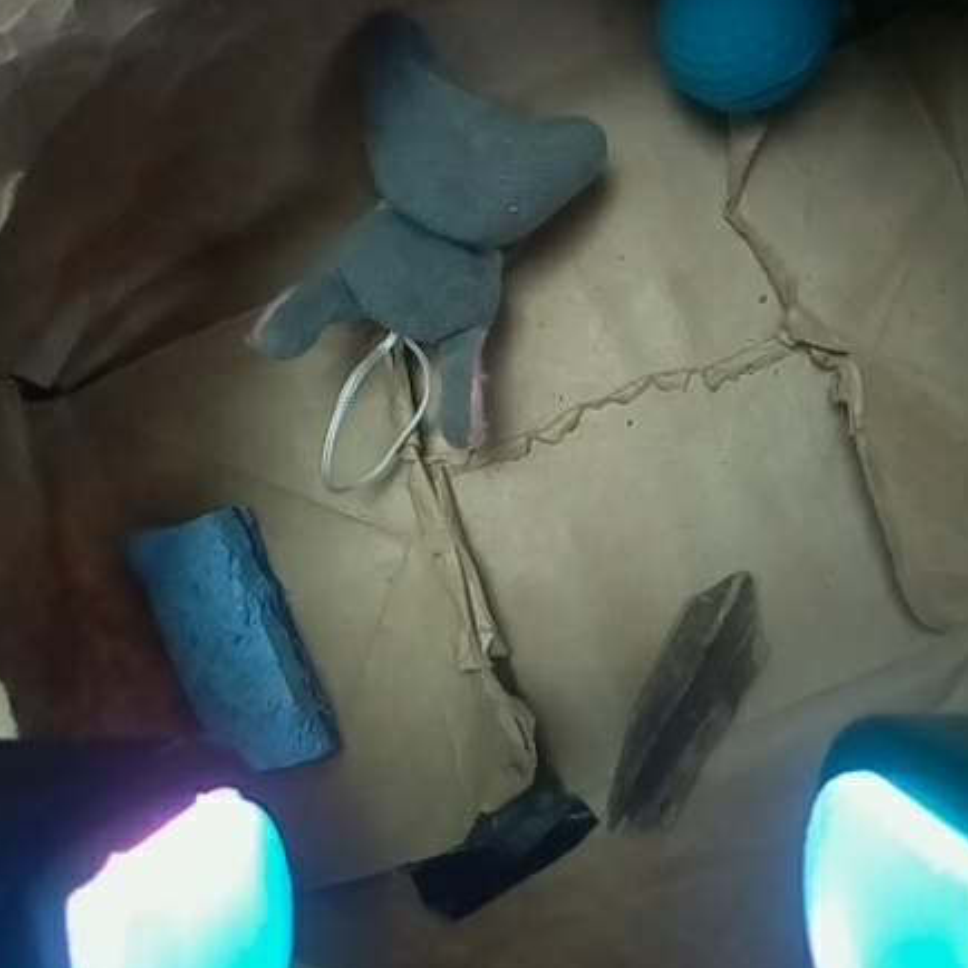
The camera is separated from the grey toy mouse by 16.0 cm.
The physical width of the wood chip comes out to 2.5 cm.
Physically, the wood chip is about 7.4 cm in length.
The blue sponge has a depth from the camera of 18.1 cm.
